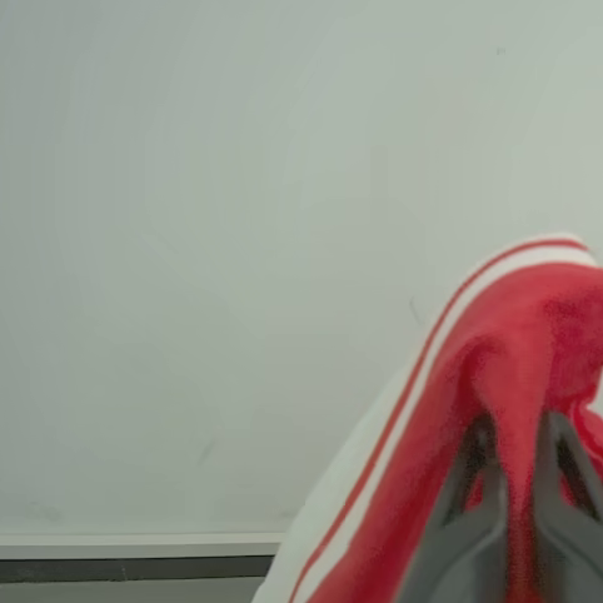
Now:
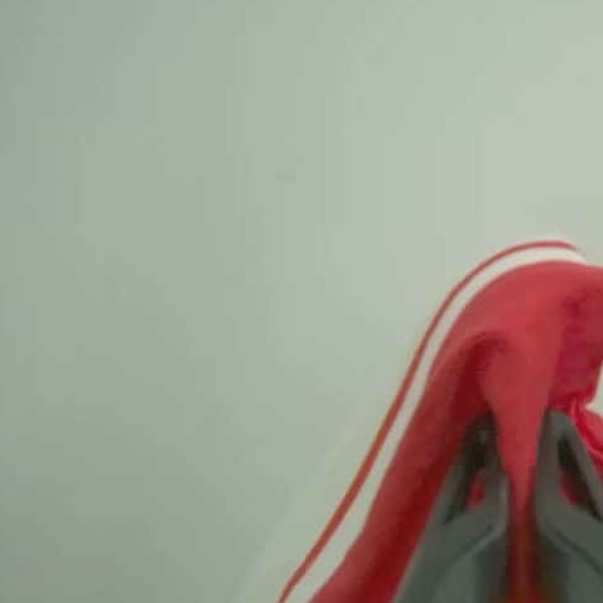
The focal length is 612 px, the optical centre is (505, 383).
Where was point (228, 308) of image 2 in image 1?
[436, 190]
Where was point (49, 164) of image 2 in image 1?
[290, 33]
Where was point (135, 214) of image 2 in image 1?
[362, 88]
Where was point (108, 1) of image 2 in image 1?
out of view
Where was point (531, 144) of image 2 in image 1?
out of view
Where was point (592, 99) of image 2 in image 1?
out of view
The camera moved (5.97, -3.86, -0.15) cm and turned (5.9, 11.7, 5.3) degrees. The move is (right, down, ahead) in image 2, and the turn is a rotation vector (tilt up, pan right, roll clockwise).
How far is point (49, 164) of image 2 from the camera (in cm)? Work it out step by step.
Same point in image 1: (290, 33)
Lens distortion: too large to triangulate
Estimated depth ≈ 44.4 cm
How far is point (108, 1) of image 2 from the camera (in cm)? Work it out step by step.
Same point in image 1: out of view, so can't triangulate
Estimated depth ≈ 41.8 cm
